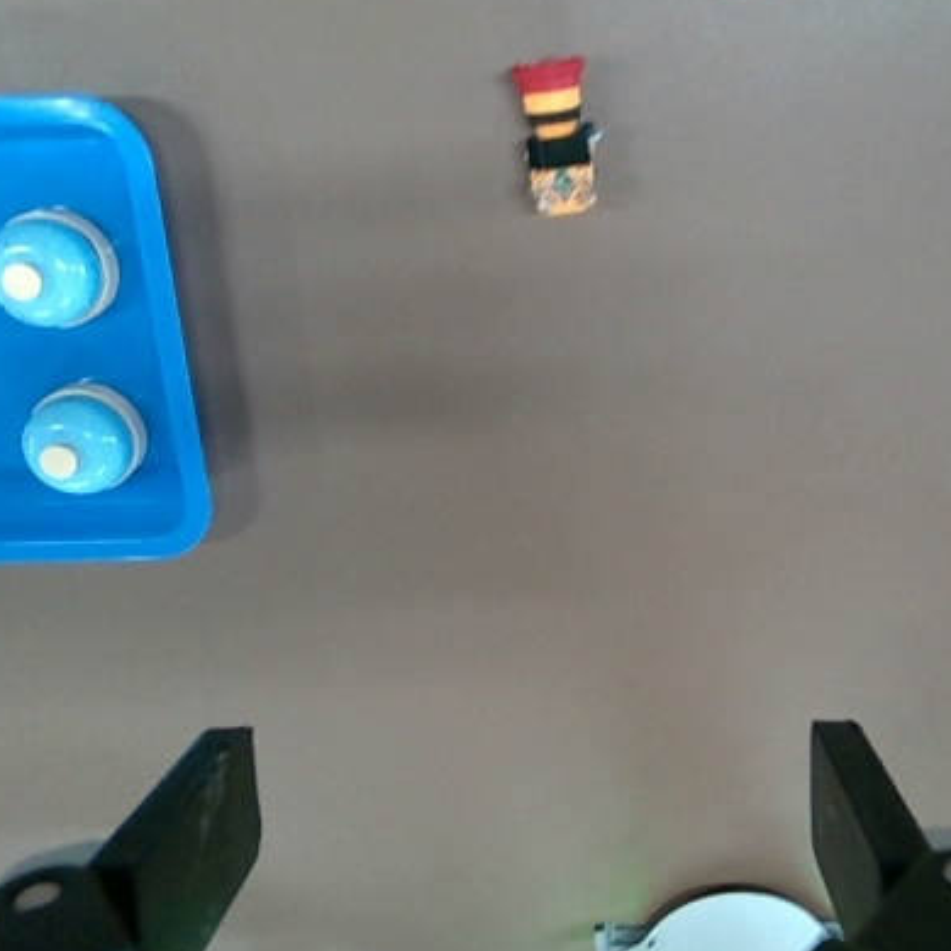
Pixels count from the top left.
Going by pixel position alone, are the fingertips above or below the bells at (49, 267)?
below
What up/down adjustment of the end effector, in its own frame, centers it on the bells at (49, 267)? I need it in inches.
3.6 inches up
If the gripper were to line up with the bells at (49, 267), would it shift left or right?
left
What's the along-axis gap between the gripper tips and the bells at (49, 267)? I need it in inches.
about 13.5 inches
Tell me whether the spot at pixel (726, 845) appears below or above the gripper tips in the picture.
below
